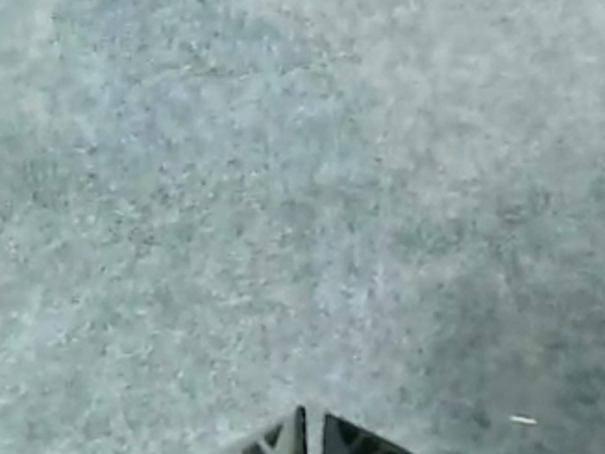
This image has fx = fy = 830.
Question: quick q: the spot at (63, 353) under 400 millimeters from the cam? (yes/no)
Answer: yes

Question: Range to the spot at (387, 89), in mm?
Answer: 171

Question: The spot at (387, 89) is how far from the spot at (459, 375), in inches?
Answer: 2.3

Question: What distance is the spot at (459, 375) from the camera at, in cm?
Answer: 15.6

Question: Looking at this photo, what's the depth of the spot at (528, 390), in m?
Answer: 0.151

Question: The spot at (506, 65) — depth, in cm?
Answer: 16.4

